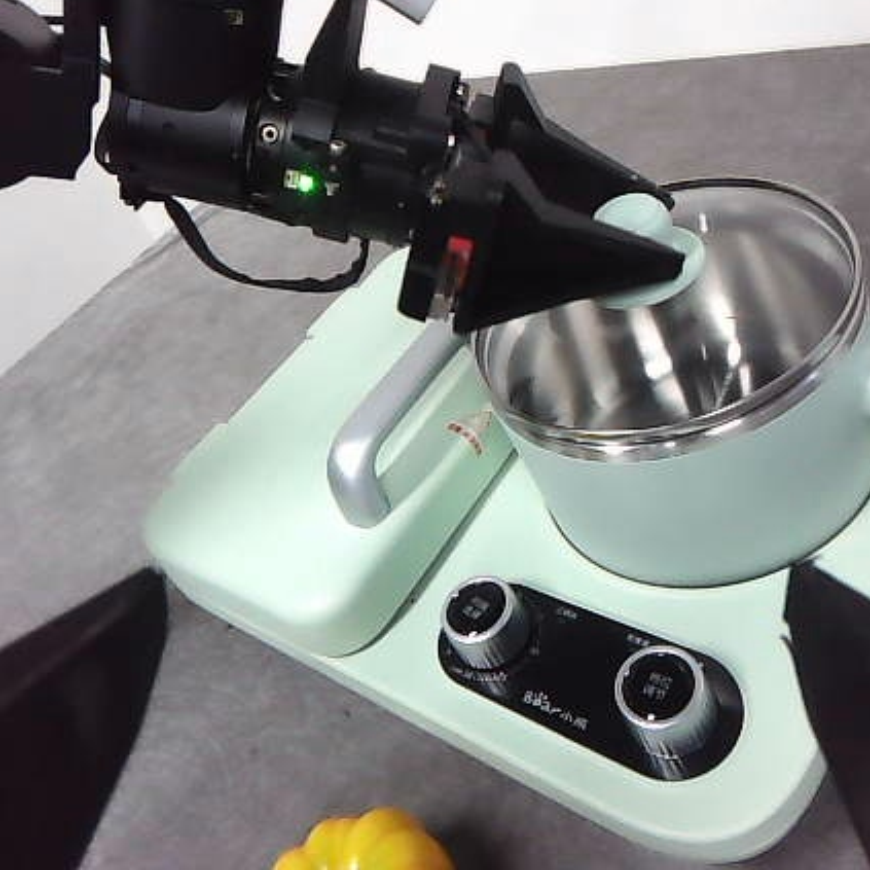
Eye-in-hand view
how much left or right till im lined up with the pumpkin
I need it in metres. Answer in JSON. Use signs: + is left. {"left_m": 0.038}
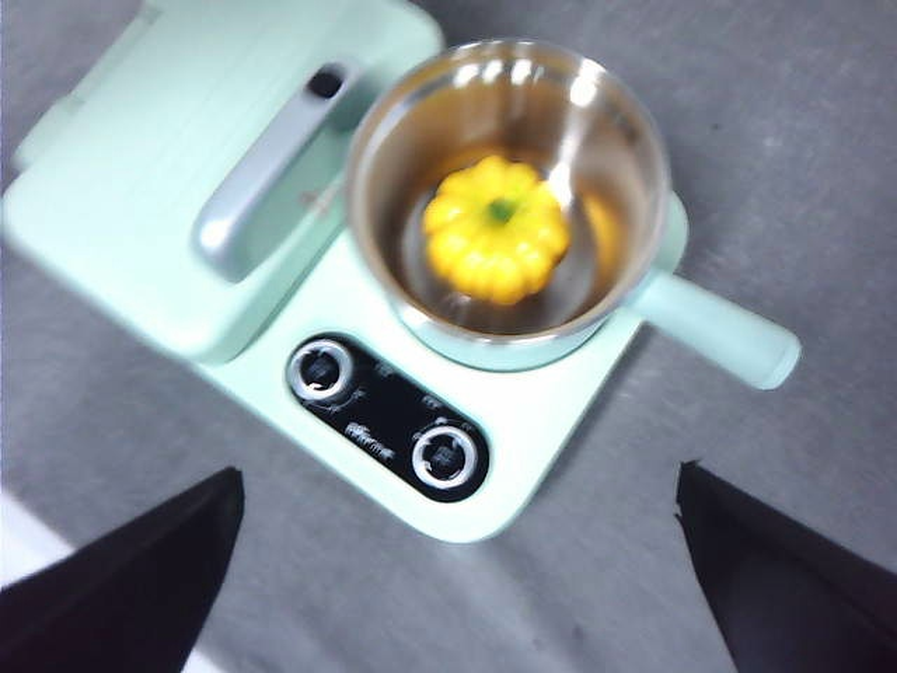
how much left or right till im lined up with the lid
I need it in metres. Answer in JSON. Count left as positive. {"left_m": 0.196}
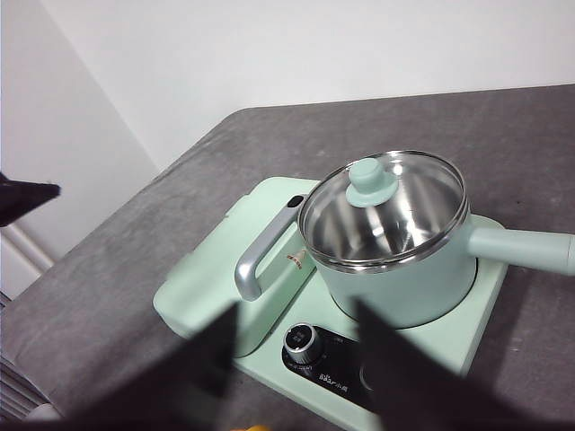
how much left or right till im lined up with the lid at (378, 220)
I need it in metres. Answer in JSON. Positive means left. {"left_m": -0.077}
